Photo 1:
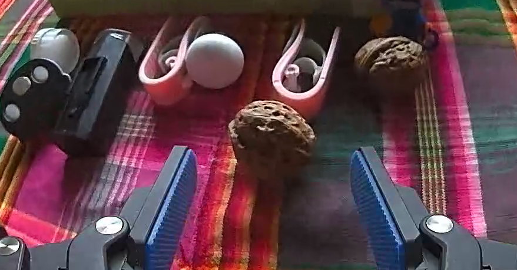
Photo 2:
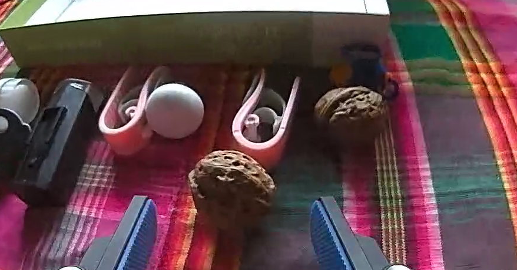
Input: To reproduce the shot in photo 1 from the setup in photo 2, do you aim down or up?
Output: down
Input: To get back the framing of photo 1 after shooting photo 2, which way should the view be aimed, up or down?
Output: down
